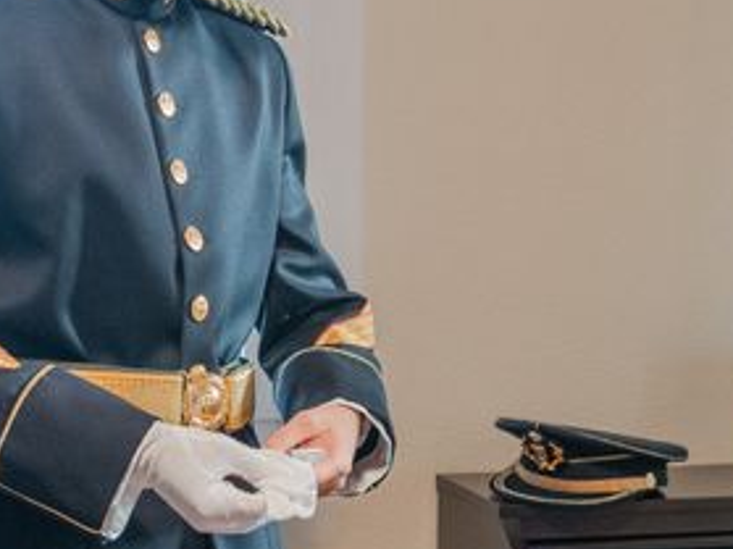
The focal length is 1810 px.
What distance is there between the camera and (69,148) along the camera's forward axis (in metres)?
1.51

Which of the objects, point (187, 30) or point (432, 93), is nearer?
point (187, 30)

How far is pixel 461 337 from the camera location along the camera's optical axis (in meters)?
2.45

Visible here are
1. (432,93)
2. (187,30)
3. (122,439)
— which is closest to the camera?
(122,439)

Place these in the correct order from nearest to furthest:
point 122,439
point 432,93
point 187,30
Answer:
point 122,439 → point 187,30 → point 432,93

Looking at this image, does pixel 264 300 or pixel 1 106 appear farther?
pixel 264 300

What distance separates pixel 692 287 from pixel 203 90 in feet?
3.60

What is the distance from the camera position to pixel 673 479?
236cm

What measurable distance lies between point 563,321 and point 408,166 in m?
0.31

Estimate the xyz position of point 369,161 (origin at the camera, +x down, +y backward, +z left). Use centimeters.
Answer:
(-15, -240, 0)

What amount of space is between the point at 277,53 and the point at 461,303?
2.47ft

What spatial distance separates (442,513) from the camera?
2.39 meters

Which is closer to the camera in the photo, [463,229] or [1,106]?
[1,106]

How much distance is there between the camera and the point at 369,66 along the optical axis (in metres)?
2.39

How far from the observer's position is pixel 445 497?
7.78 feet

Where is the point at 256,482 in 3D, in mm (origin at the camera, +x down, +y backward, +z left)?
(165, -1442, 88)

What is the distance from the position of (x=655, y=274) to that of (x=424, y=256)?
33cm

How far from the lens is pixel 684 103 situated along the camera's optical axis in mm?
2517

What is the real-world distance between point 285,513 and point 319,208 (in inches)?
38.3

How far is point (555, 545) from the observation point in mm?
2170

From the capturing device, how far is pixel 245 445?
1.56m

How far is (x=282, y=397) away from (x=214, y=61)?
32 centimetres

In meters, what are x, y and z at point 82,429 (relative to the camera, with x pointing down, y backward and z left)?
(0.12, -1.39, 0.22)
